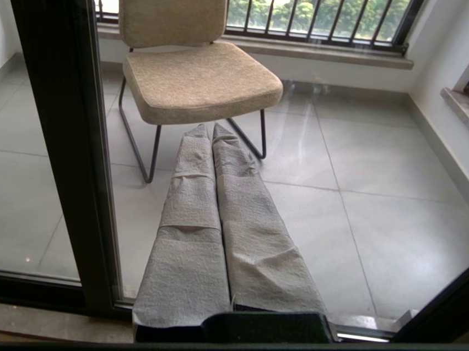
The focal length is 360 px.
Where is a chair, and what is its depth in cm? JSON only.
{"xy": [188, 59], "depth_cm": 172.0}
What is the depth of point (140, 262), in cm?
135.8
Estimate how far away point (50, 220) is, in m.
1.474
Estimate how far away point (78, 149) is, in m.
0.639
